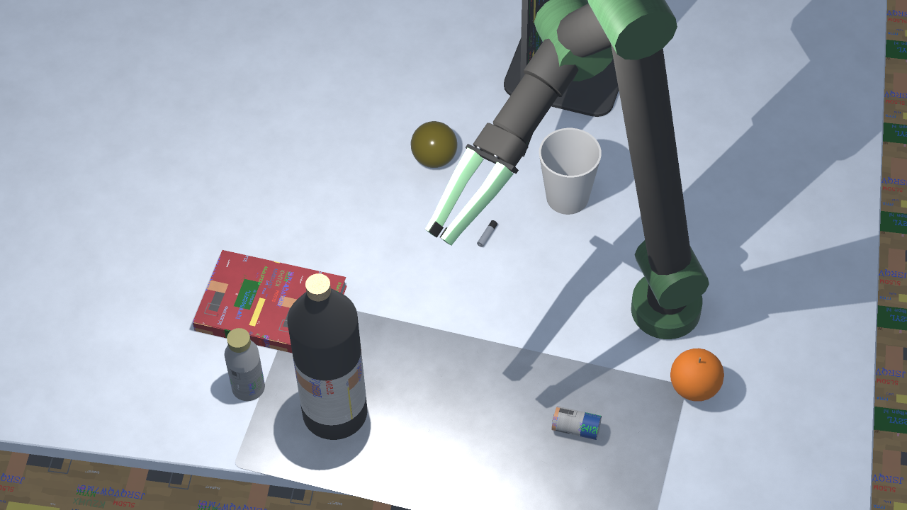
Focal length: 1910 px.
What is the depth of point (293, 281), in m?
2.67
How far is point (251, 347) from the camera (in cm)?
251.5
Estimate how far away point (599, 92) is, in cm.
287.4
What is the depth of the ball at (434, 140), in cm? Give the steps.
Physical span ≈ 6.7 cm
Edges: (434, 121), (434, 167)
Apparent span = 167 − 121 = 46 px
Depth = focal length × physical span / apparent span = 1910 × 6.7 / 46 = 278.2 cm
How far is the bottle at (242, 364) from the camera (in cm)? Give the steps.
Physical span ≈ 4.5 cm
Edges: (226, 367), (260, 361)
Apparent span = √((260 − 226)² + (367 − 361)²) = 35 px
Depth = focal length × physical span / apparent span = 1910 × 4.5 / 35 = 245.6 cm
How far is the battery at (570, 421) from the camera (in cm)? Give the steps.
Physical span ≈ 6.3 cm
Edges: (553, 417), (599, 428)
Apparent span = √((599 − 553)² + (428 − 417)²) = 47 px
Depth = focal length × physical span / apparent span = 1910 × 6.3 / 47 = 256.0 cm
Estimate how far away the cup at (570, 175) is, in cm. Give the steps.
Physical span ≈ 12.4 cm
Edges: (570, 128), (570, 214)
Apparent span = 214 − 128 = 86 px
Depth = focal length × physical span / apparent span = 1910 × 12.4 / 86 = 275.4 cm
